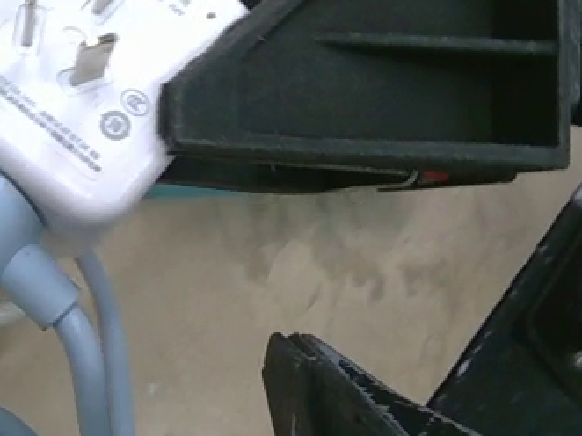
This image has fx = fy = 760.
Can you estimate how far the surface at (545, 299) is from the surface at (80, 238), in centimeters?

35.5 cm

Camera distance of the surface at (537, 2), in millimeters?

165 mm

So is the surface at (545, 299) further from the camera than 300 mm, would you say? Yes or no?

Yes

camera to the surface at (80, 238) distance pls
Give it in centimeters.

14.0 cm

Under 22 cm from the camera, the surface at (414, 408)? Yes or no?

Yes

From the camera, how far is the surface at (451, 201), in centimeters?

44.6 cm

